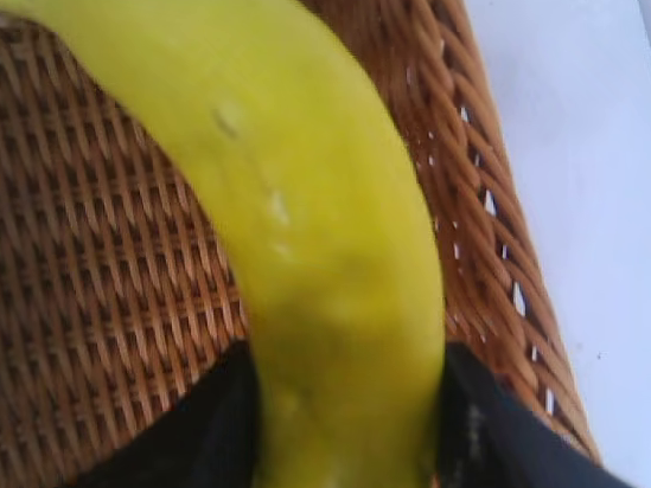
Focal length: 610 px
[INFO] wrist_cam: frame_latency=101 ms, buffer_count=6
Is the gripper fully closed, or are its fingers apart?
The gripper's fingers are apart.
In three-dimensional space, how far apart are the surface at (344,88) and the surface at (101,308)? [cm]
~11 cm
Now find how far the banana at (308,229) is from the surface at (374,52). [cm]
~6 cm
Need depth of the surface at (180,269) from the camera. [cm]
~18 cm
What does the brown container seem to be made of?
Woven wicker
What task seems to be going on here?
The gripper seems to be picking up a banana from a basket or placing it there.
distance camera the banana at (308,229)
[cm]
~9 cm
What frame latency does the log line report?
101 ms
